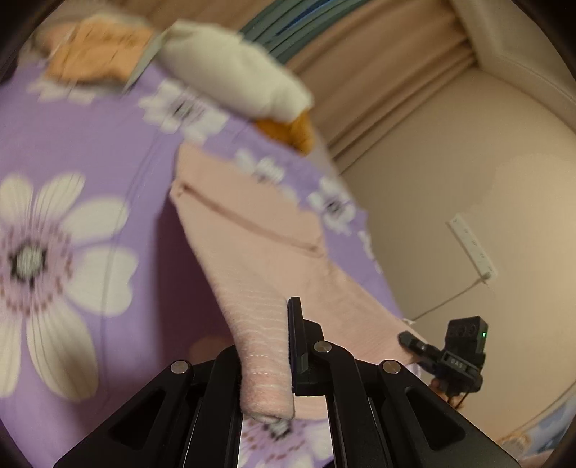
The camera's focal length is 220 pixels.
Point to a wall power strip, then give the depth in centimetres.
472,245, 84.9 cm
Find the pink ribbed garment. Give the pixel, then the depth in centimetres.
259,252, 36.3 cm
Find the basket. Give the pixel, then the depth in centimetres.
Not visible
